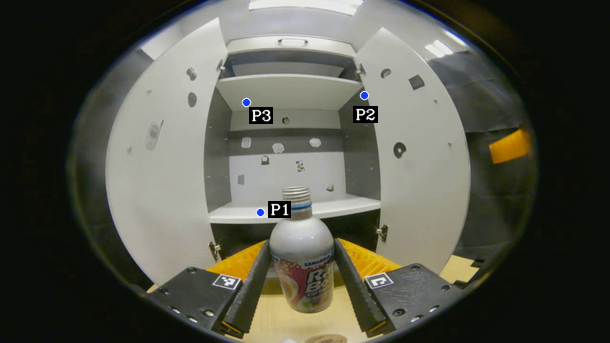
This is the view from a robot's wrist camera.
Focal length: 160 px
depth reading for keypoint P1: 36.5 cm.
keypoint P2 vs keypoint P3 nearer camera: Keypoint P2.
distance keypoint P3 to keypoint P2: 42.5 cm.
